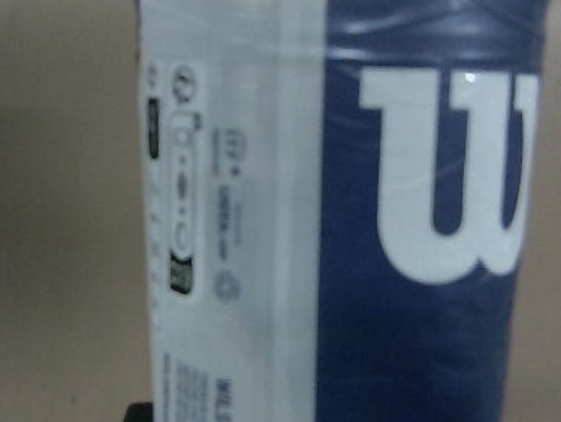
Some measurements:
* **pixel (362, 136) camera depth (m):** 0.101
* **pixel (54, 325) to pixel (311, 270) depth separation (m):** 0.141
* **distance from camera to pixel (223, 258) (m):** 0.108
